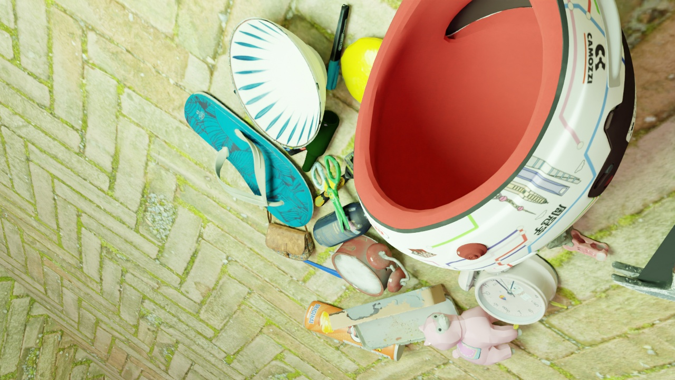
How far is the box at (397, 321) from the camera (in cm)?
87.5
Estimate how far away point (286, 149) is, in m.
0.750
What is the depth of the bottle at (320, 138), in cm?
74.3
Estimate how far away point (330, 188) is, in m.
0.772
